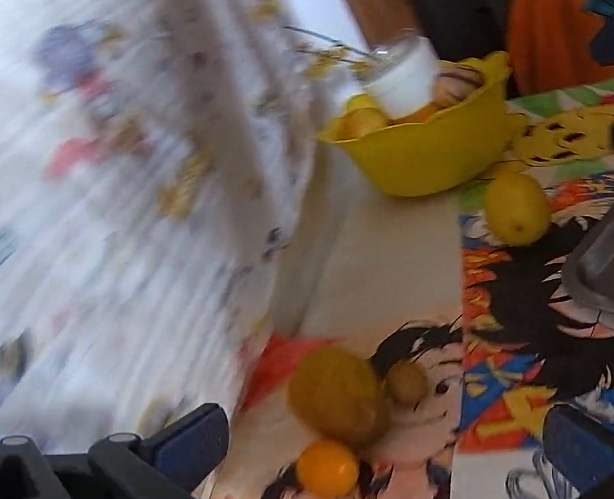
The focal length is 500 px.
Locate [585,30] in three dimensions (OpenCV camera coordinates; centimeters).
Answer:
(45.7, -39.1, 69.0)

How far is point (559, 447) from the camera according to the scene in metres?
0.110

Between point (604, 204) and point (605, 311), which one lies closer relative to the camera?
point (605, 311)

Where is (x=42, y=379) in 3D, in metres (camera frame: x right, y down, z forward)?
(-0.102, 0.046, 0.164)

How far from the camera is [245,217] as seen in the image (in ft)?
1.199

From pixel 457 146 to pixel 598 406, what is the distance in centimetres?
28.6

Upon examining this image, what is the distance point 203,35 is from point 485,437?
361 millimetres

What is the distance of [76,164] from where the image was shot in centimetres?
20.4

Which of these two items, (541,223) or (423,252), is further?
(423,252)

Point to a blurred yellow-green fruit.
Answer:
(338, 393)

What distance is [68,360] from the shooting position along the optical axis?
0.580ft

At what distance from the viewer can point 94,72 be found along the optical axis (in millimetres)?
222

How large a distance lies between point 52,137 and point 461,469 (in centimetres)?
24.8

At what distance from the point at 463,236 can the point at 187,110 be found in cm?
25.3

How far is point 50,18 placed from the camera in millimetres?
201

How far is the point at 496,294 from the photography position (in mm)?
331

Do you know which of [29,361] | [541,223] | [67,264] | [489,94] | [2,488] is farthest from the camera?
[489,94]

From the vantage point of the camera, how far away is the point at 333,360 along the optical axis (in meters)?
0.283
